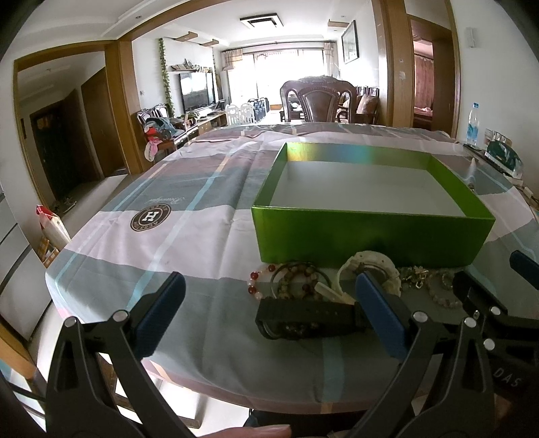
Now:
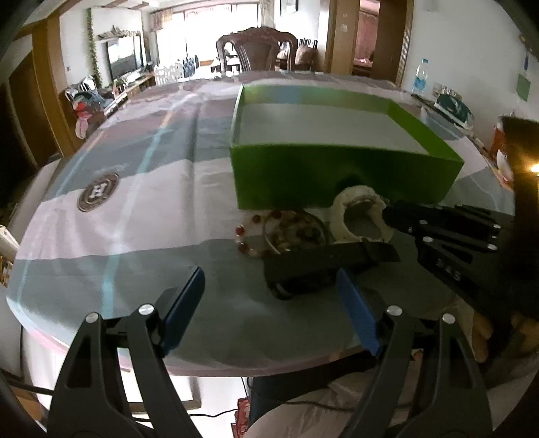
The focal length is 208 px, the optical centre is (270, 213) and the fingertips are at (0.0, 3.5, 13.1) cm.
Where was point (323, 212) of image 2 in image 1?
[335, 271]
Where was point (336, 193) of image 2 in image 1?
[351, 254]
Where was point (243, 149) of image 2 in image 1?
[262, 210]
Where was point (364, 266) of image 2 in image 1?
[350, 328]
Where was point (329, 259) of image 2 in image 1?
[314, 313]
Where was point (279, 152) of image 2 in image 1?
[298, 214]
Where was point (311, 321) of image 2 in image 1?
[286, 365]
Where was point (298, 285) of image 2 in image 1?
[282, 330]
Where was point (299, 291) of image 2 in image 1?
[284, 335]
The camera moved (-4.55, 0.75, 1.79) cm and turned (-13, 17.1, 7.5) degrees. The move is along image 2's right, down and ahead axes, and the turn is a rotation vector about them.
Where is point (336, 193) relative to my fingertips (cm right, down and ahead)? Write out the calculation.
In image 1: (351, 254)
Lens distortion: small
Corrected for the turn = (351, 254) rotated by (13, -17.1, -7.5) degrees = (286, 199)
Shift in x = 286 - 336 = -50 px
Pixels from centre = 286 - 270 = 16 px
Depth = (focal length * move right - pixels from centre * move ahead) / shift = (208 * (-4.55) - 16 * 1.79) / (-50) = (-946.4 - 28.64) / (-50) = -975.04 / (-50) = 19.5 cm
Right of the camera: about 6.5 cm
Down from the camera: about -2.0 cm
From the fingertips = (right, down, depth) - fingertips = (6.5, -2.0, 19.5) - (0.0, 3.5, 13.1) = (6.5, -5.5, 6.4) cm
Is that point where the fingertips would close? no
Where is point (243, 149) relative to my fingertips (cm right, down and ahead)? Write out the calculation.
In image 1: (262, 210)
Lens distortion: small
Corrected for the turn = (262, 210) rotated by (13, -17.1, -7.5) degrees = (192, 165)
Shift in x = 192 - 243 = -51 px
Pixels from centre = 192 - 270 = -78 px
Depth = (focal length * move right - pixels from centre * move ahead) / shift = (208 * (-4.55) - (-78) * 1.79) / (-51) = (-946.4 - (-139.62)) / (-51) = -806.78 / (-51) = 15.8 cm
Right of the camera: about -2.1 cm
Down from the camera: about -5.1 cm
From the fingertips = (right, down, depth) - fingertips = (-2.1, -5.1, 15.8) - (0.0, 3.5, 13.1) = (-2.1, -8.6, 2.7) cm
Is that point where the fingertips would close? no
